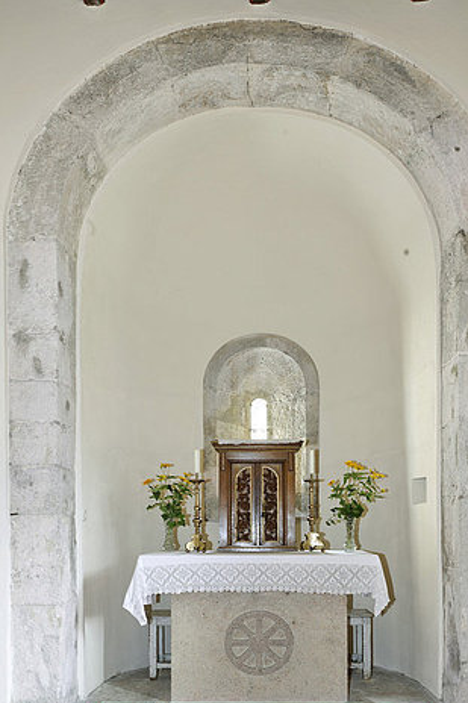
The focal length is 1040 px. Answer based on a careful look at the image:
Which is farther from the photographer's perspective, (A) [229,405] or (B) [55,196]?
(A) [229,405]

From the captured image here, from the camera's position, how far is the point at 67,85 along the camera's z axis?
6.35 m

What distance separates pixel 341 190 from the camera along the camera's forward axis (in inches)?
320

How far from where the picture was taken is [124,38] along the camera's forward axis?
6.40 m

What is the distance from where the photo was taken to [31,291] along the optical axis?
623cm

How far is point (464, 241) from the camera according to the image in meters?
6.24

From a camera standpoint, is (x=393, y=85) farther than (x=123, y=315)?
No

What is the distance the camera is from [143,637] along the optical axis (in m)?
7.89

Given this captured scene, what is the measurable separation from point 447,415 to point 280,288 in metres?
2.51

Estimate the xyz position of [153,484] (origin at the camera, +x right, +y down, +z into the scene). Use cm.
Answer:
(-64, 106, 831)

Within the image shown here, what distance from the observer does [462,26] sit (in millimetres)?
6310

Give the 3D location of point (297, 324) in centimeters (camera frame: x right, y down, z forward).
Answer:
(52, -22, 854)

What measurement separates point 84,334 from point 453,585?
9.35 feet

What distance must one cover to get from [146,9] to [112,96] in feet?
1.89

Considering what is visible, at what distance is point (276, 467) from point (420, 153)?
2305mm

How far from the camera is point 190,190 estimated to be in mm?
8245

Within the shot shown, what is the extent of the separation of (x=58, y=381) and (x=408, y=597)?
3133mm

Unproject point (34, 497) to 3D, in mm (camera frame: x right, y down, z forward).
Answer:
(-1173, 857, 6115)

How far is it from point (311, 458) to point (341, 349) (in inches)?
58.6

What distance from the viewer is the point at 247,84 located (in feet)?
22.4
